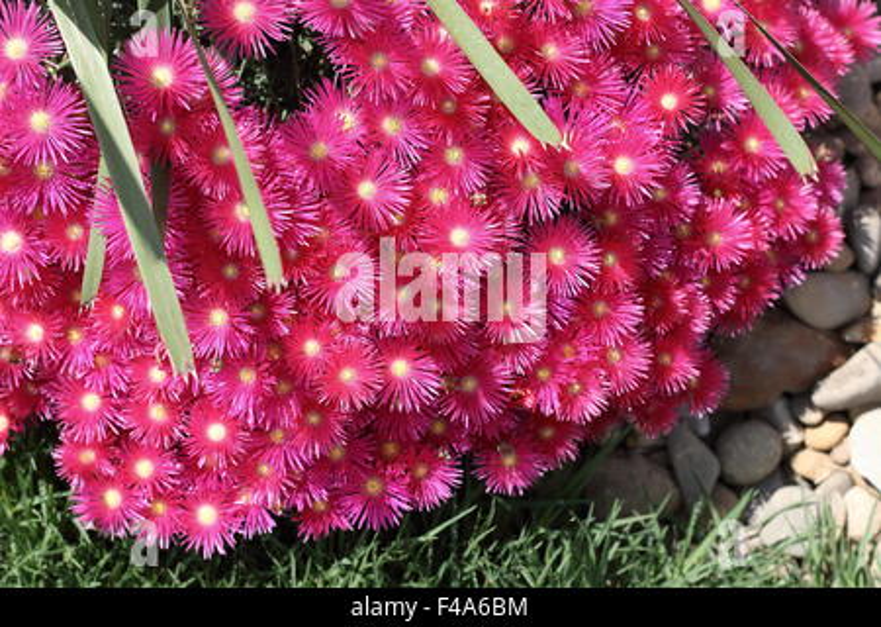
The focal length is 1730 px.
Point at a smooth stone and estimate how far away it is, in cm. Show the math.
Location: (776, 359)
Edges: (731, 377), (836, 337)
Size in pixels = sqrt((836 - 731)**2 + (377 - 337)**2) = 112 px
Actual size ~ 6.0 cm
Depth = focal length * actual size / size in pixels = 1730 * 6.0 / 112 = 92.7 cm
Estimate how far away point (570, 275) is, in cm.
74.3
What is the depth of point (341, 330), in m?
0.720
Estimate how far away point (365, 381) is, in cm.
71.8
